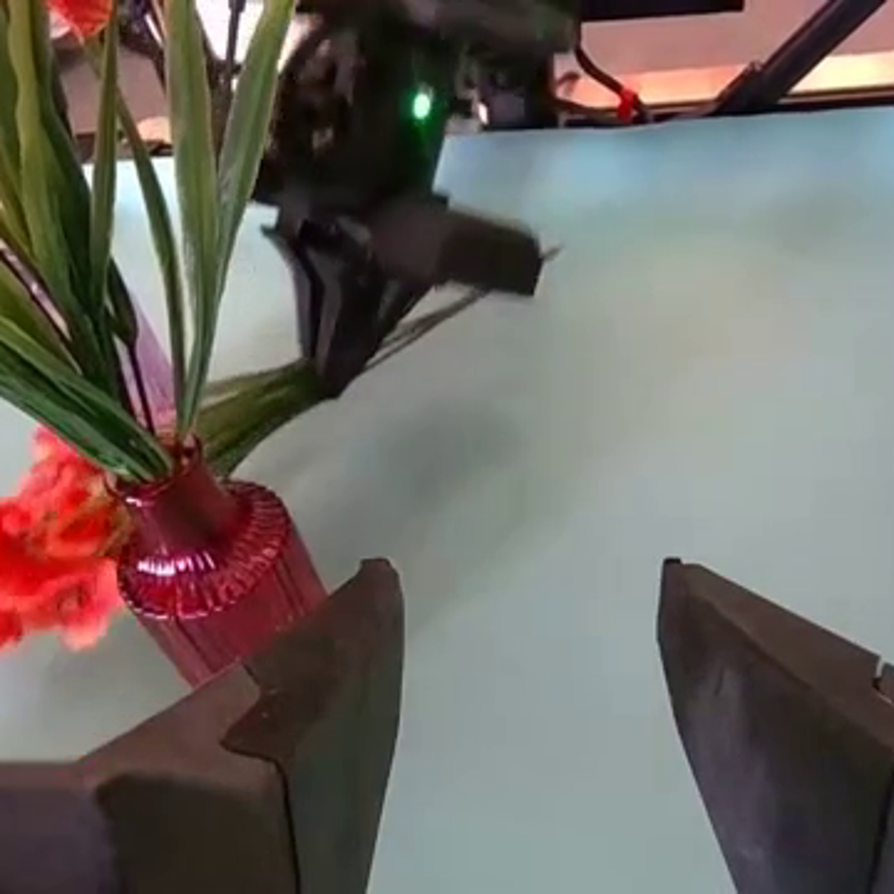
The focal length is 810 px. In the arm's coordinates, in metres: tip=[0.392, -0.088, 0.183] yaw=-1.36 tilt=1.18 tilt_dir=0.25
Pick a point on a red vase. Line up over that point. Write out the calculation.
Red vase: pixel (219, 582)
Spot straight below the gripper: below the picture
Offset right in the picture ≈ -0.097 m
Offset up in the picture ≈ 0.090 m
Picture right, in the arm's axes = (cos(yaw), sin(yaw)) = (cos(-1.36), sin(-1.36)) = (0.209, -0.978)
Picture up, in the arm's axes = (-sin(yaw), cos(yaw)) = (0.978, 0.209)
Move = offset right × picture right + offset up × picture up = -0.097 × (0.209, -0.978) + 0.090 × (0.978, 0.209) = (0.068, 0.114) m
Goal = tip + move = (0.392, -0.088) + (0.068, 0.114) = (0.460, 0.026) m
Length of the move = √(0.068² + 0.114²) = 0.133 m
Lined up before moving (within 0.02 m)? 0.133 ≥ 0.02, so no
